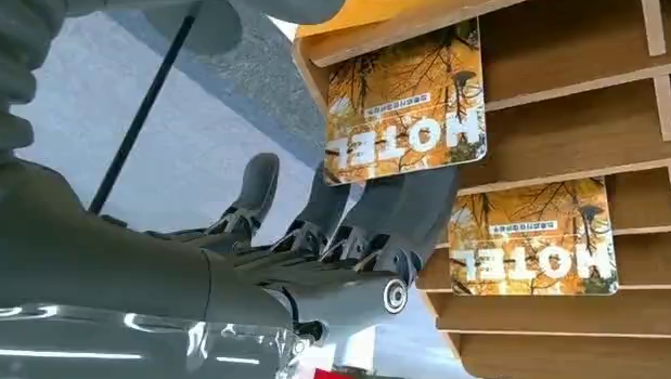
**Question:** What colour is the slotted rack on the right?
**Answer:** The slotted rack is brown.

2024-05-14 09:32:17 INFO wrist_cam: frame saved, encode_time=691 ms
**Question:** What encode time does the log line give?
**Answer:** The log line gives an encode time of 691 ms.

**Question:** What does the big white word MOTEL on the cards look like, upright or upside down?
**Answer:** Upside down, but it says HOTEL

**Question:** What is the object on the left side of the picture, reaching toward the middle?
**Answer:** A robotic hand

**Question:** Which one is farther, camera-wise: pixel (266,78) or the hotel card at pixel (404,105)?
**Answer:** pixel (266,78)

